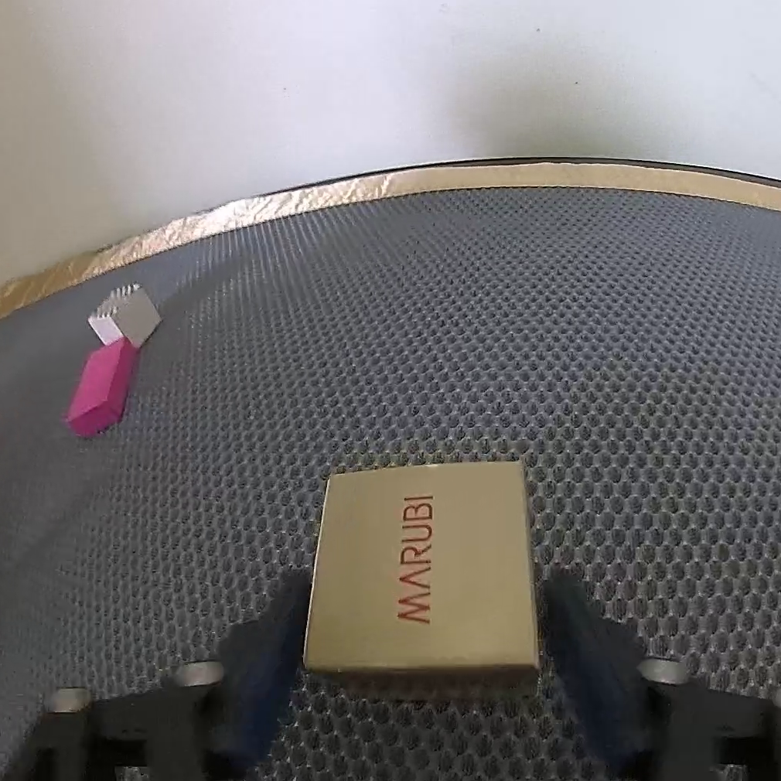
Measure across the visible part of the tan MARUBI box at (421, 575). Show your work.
Actual span ≈ 5.0 cm
Endpoints: (311, 581), (532, 570)
Span in the image = √((532 − 311)² + (581 − 570)²) = 221 px
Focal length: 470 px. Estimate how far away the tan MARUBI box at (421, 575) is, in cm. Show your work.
Distance = focal length × actual span ÷ span in the image = 470 × 5.0 ÷ 221 = 10.6 cm
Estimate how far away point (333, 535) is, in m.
0.111
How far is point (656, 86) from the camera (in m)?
0.246
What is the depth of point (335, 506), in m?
0.115
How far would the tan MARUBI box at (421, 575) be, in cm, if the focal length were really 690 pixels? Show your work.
Distance = focal length × actual span ÷ span in the image = 690 × 5.0 ÷ 221 = 15.6 cm
